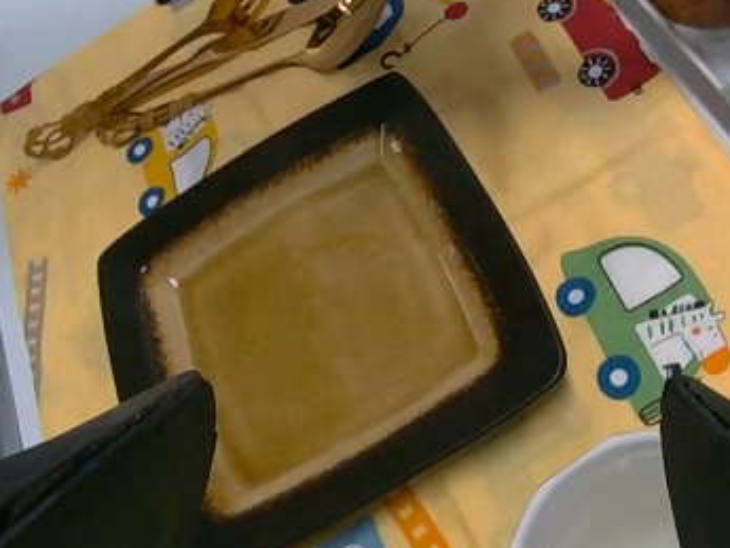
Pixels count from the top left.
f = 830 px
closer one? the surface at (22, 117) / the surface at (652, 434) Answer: The surface at (652, 434).
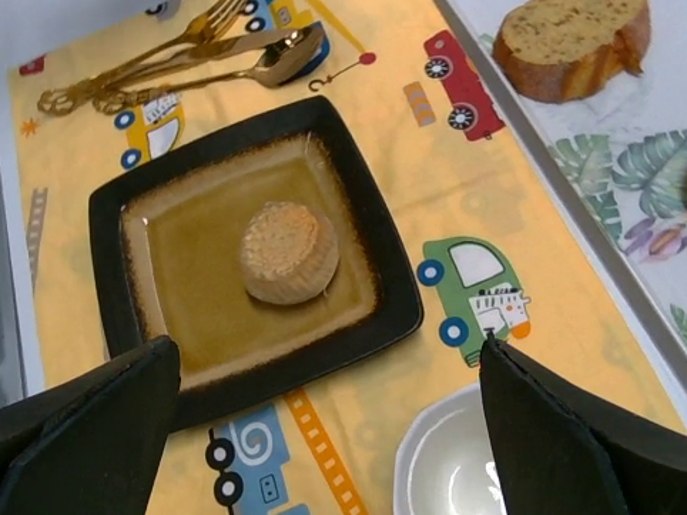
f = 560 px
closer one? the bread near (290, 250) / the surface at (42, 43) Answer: The bread near (290, 250).
